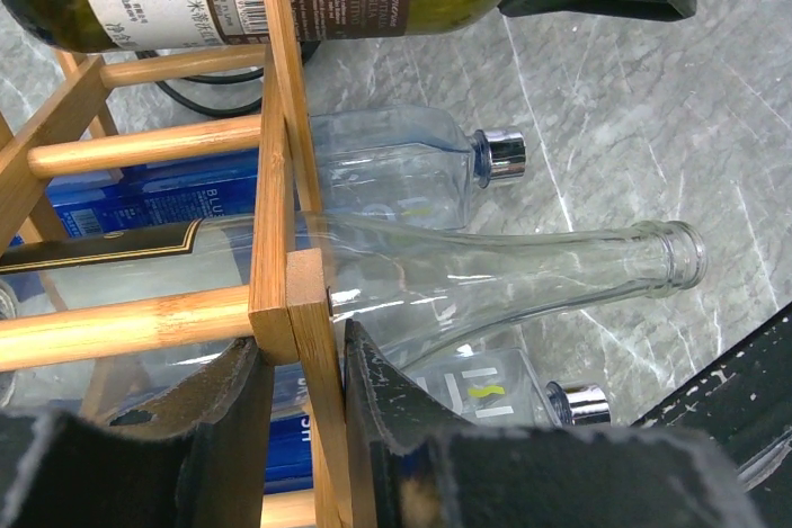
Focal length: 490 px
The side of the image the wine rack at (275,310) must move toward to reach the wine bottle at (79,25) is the left.
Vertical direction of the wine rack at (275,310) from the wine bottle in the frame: down
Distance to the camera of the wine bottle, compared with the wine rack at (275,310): farther.
